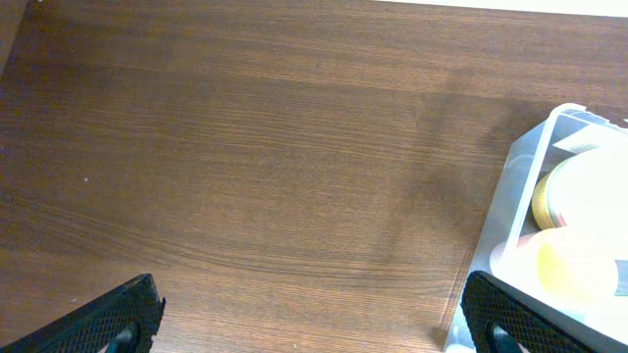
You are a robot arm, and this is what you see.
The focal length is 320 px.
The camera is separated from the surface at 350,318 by 39.0 cm.
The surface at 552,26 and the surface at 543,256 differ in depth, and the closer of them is the surface at 543,256.
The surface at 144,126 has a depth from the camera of 45.5 cm.
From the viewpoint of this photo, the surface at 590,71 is 45.0 cm away.
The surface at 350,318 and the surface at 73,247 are 37.6 cm apart.
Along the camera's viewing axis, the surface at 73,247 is 42.0 cm out.
